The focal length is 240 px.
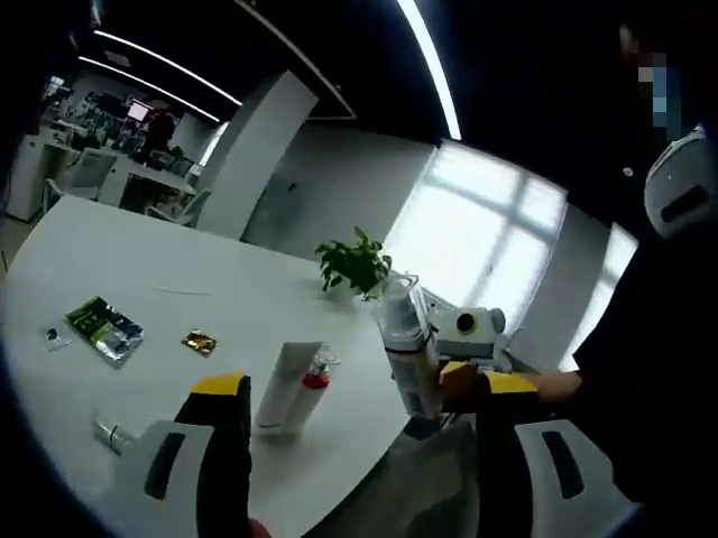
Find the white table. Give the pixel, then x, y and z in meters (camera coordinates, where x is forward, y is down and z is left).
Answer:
(168, 269), at (0.519, 0.002, 0.566)

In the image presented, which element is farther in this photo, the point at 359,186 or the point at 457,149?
the point at 359,186

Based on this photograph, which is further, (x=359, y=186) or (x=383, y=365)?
(x=359, y=186)

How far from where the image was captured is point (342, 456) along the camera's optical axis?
0.305m

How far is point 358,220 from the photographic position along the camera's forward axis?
2931mm

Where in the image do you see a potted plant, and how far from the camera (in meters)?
(357, 262), 1.089 meters

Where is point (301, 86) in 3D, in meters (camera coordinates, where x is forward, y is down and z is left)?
(2.432, -2.452, 0.846)

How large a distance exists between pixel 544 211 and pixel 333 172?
2803mm

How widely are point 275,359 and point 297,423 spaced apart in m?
0.216

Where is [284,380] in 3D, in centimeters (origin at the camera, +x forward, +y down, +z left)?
(25.1, 13.4, 9.5)

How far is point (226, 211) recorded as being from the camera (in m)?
2.626

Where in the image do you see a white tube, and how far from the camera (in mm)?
(282, 386), 253 mm

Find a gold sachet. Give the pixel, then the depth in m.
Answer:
[199,343], 0.372 m

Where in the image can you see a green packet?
[104,327]

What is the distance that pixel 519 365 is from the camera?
6.161 feet

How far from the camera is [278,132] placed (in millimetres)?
2627

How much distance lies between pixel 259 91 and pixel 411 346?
3.536 metres

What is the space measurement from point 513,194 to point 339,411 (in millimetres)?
2705

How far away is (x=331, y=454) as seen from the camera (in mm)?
301

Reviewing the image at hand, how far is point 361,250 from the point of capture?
1144 mm

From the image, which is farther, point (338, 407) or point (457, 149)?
point (457, 149)

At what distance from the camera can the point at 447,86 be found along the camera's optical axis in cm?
151.3
